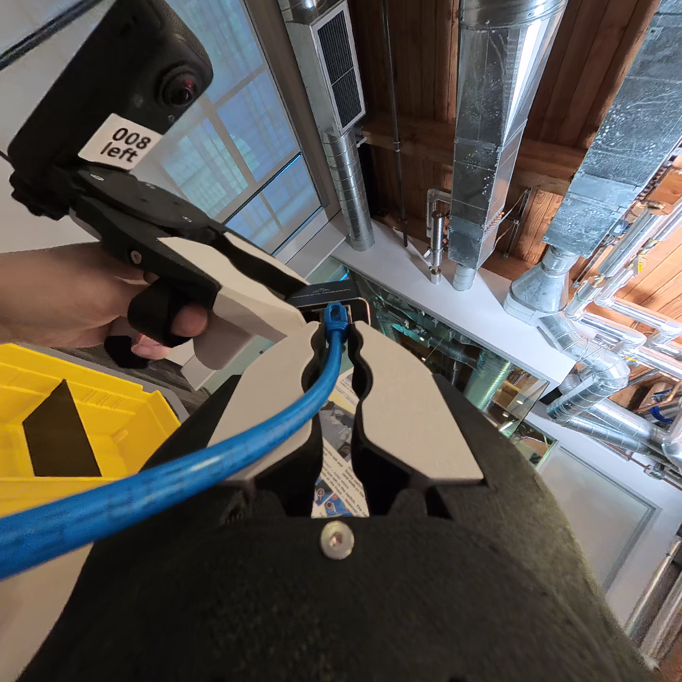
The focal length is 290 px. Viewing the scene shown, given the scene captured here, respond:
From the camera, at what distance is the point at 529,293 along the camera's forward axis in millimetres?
2500

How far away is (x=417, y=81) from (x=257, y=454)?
3.315 metres

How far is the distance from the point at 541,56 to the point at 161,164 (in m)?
2.666

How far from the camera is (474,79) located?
4.903 ft

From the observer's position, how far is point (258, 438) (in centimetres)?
6.7

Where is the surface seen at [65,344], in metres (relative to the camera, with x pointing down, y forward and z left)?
(0.002, 0.176, 0.169)

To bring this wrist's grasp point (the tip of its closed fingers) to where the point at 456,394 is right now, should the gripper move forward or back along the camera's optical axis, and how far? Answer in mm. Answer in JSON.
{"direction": "back", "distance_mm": 58}

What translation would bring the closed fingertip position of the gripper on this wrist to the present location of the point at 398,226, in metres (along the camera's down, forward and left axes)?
(-1.500, 3.631, -0.754)

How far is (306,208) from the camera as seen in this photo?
367.2 centimetres

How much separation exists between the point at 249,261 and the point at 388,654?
19.8 centimetres

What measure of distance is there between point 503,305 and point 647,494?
2.507 m

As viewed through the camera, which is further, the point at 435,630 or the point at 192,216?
the point at 192,216

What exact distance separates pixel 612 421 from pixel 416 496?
12.633 feet

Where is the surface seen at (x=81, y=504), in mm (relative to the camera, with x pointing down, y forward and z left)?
(24, 42, 38)

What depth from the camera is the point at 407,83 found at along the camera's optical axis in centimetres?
250.1

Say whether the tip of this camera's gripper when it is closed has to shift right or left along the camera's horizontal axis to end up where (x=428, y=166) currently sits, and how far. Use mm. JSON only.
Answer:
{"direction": "right", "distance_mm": 921}

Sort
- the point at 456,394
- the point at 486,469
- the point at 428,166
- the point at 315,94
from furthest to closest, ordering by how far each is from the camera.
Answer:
the point at 428,166
the point at 315,94
the point at 456,394
the point at 486,469

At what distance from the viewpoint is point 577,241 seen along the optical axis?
187.6 cm

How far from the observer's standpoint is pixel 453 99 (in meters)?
2.345

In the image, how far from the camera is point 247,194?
9.962 ft

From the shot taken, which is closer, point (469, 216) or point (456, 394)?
point (456, 394)

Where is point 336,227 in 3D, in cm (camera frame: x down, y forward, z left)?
(-154.5, 388.4, 5.5)

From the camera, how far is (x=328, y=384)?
0.307 feet

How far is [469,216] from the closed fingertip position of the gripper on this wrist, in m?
2.507

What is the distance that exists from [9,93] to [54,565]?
275.8cm

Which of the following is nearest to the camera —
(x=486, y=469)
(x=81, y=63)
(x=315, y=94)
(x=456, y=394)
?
(x=486, y=469)

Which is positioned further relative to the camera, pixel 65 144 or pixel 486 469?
pixel 65 144
